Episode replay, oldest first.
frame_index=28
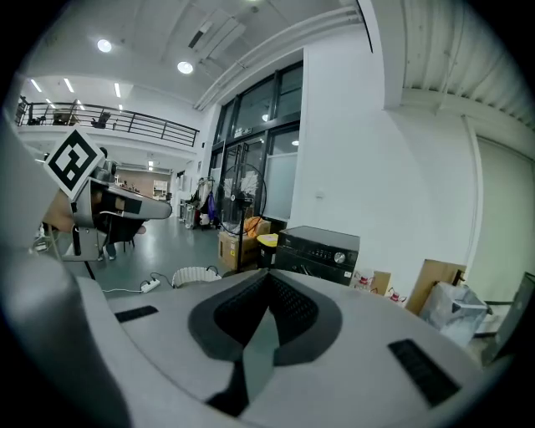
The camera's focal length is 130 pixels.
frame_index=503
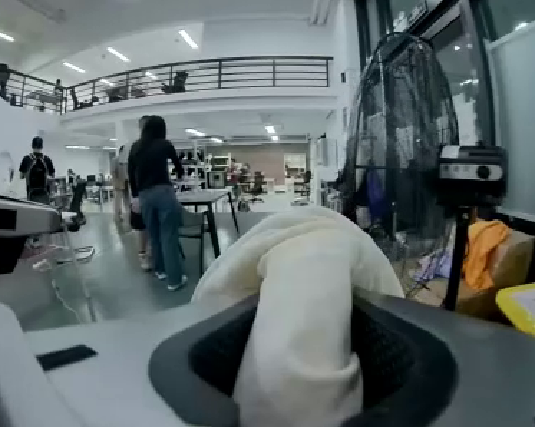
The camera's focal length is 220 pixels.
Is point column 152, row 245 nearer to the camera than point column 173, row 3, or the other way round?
Point column 152, row 245 is nearer the lens.
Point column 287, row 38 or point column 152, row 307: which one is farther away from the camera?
Point column 287, row 38 sits farther back.
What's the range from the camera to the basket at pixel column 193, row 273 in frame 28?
Somewhere near 3.2 ft.
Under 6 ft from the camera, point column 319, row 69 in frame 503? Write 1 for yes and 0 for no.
0
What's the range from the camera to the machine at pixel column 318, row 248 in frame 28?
Around 2.6 ft.
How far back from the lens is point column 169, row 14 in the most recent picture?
Close to 13.3 ft.
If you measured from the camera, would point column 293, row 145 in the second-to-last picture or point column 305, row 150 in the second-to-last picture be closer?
Should be point column 305, row 150 in the second-to-last picture.
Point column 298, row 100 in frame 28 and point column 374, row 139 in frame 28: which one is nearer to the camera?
Pretty sure it's point column 374, row 139 in frame 28.
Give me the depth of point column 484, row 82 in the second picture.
Maybe 2.9 ft.
